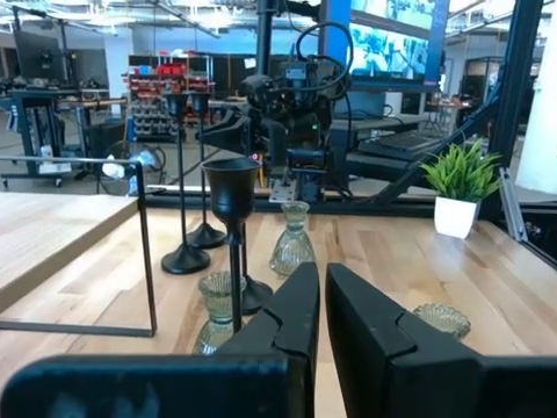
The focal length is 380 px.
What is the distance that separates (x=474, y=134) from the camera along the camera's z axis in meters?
0.69

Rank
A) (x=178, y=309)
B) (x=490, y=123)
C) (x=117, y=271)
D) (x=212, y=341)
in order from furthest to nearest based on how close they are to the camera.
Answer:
(x=490, y=123)
(x=117, y=271)
(x=178, y=309)
(x=212, y=341)

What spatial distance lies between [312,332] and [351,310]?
0.044ft

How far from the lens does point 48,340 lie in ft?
1.06

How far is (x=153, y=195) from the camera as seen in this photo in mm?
646

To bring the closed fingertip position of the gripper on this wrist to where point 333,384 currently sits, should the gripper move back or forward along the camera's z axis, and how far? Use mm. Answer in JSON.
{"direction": "forward", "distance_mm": 175}

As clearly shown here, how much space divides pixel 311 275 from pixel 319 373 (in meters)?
0.23

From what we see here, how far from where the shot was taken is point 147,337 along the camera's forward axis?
332mm

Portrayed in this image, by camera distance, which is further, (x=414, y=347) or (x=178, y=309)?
(x=178, y=309)

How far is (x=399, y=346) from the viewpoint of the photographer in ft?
0.20

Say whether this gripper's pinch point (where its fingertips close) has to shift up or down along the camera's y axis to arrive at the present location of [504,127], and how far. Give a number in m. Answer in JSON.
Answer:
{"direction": "up", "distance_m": 0.169}

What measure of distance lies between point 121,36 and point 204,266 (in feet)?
11.61

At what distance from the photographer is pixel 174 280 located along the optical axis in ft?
1.35

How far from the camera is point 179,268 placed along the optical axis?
426mm

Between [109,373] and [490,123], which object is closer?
[109,373]

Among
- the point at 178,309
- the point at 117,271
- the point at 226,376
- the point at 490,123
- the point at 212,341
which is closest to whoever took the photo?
the point at 226,376

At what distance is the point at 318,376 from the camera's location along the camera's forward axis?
290mm

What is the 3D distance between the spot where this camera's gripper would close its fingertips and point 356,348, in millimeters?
34

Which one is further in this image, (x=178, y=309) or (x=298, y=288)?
(x=178, y=309)

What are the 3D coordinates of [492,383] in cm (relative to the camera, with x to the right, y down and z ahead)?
(2.1, 1.7, 3.5)

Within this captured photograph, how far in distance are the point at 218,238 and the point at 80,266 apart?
16.5cm

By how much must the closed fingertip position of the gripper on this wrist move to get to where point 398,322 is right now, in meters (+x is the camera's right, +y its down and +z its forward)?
(0.009, 0.001, -0.040)

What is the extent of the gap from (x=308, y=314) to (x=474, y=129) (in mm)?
730

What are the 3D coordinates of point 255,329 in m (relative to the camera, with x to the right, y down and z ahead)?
(-0.004, 0.022, 0.067)

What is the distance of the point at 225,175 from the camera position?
0.20 metres

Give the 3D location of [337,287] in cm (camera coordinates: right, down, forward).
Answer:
(1.4, 1.9, 9.1)
